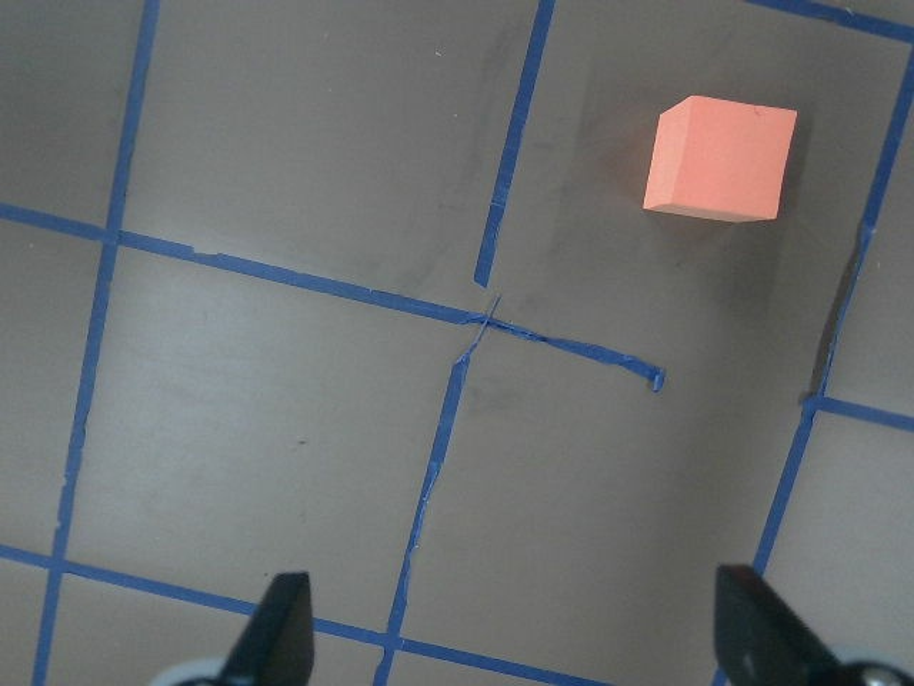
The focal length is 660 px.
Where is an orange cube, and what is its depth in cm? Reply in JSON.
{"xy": [719, 160], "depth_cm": 36.9}
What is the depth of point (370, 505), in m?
0.465
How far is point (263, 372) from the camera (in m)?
0.451
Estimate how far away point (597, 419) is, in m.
0.453
